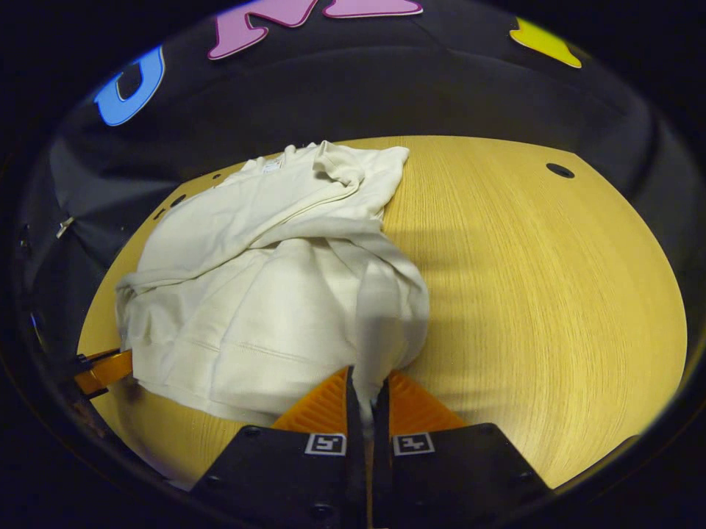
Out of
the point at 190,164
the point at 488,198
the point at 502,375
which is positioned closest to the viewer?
the point at 502,375

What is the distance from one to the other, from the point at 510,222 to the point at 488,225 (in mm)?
31

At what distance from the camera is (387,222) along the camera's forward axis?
25.5 centimetres

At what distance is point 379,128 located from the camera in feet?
1.333

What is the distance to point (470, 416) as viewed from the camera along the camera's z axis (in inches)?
4.51

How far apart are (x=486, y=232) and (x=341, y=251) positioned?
0.153 m

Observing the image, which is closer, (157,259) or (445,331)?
(445,331)

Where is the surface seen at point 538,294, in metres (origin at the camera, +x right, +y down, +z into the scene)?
(0.165, 0.029, 0.160)

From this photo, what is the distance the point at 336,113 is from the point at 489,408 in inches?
21.10

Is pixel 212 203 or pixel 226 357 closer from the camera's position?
pixel 226 357

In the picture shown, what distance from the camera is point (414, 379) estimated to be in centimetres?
14.4

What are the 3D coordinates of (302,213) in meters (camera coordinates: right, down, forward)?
(-0.059, -0.068, 0.266)

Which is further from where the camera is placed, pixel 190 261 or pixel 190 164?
pixel 190 164

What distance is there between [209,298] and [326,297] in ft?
0.430

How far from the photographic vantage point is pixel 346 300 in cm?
18.7

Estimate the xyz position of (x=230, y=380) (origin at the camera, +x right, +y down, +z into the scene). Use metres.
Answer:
(-0.090, 0.095, 0.134)

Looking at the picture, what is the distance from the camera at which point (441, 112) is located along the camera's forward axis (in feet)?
1.119

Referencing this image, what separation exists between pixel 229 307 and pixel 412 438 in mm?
199

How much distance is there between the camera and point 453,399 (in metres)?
0.127

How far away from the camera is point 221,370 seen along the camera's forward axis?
140 millimetres

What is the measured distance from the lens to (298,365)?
14.2 centimetres

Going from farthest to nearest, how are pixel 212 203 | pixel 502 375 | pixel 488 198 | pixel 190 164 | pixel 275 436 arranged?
pixel 190 164 > pixel 212 203 > pixel 488 198 > pixel 502 375 > pixel 275 436

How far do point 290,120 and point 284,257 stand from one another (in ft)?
1.264
